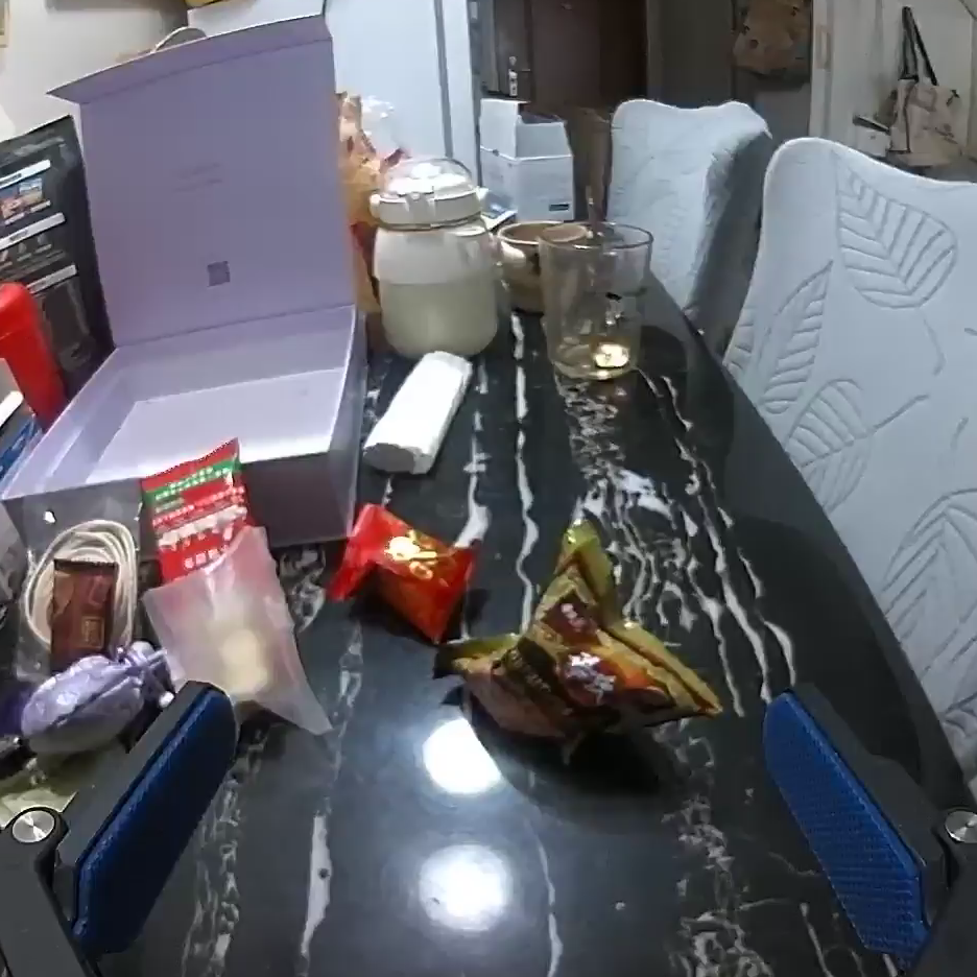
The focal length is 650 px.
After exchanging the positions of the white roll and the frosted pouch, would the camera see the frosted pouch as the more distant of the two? Yes
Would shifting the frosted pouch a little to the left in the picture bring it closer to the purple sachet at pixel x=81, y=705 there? Yes
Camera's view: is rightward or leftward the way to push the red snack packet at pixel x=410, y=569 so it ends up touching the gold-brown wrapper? Rightward
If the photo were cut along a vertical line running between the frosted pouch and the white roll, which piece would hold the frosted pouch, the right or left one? Left
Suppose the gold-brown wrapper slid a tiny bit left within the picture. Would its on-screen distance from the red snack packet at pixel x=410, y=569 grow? No
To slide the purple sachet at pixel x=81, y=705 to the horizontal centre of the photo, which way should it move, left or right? Right
